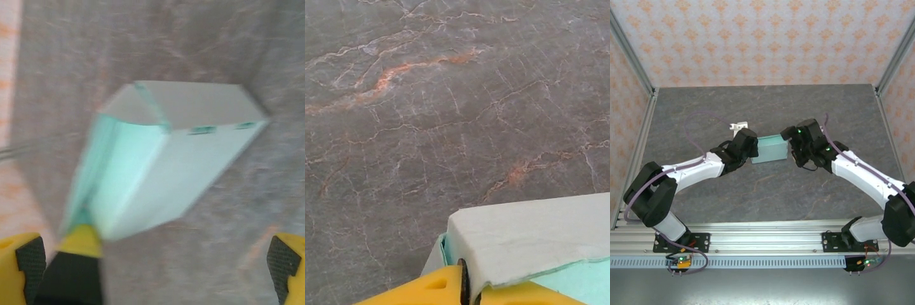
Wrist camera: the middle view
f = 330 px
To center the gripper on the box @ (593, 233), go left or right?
Right.
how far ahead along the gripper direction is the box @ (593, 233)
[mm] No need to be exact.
12 millimetres.
